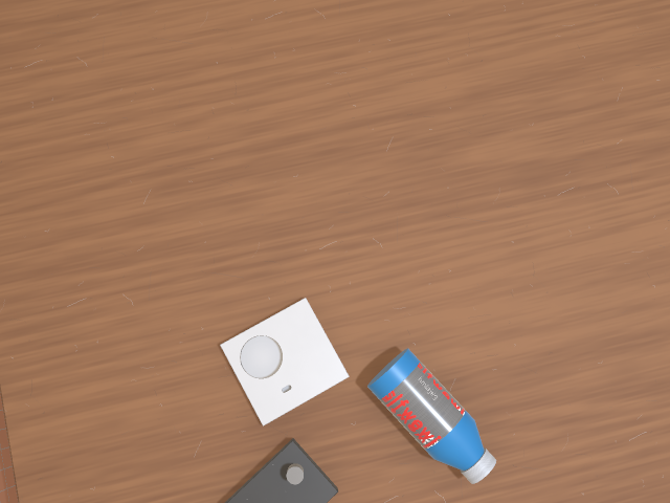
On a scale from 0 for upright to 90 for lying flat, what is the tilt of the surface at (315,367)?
approx. 90°
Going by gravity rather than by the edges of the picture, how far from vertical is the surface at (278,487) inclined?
approx. 90°
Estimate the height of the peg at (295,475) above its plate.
approx. 1.8 cm
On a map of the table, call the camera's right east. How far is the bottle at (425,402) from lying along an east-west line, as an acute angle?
approx. 47°
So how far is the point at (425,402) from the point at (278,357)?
approx. 13.9 cm
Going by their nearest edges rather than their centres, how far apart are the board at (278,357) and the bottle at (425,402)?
approx. 1.8 cm
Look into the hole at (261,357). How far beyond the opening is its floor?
approx. 0.8 cm
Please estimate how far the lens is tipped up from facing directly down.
approx. 9°
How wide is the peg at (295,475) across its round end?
approx. 1.5 cm
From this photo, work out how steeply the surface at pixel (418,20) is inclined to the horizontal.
approx. 0°
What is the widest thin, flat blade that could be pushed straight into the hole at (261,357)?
approx. 3.8 cm
